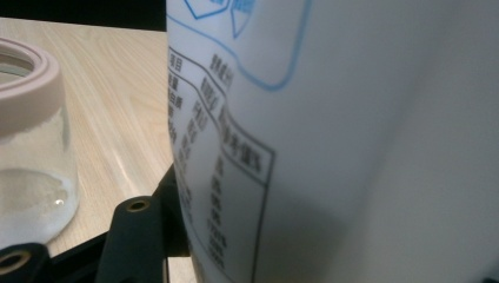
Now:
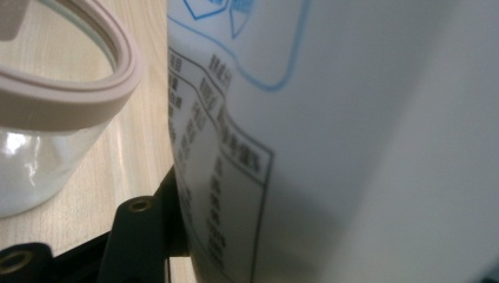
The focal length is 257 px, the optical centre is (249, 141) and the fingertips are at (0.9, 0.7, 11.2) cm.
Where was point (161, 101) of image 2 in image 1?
[151, 118]
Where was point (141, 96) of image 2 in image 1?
[129, 120]
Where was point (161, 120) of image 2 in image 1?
[156, 132]
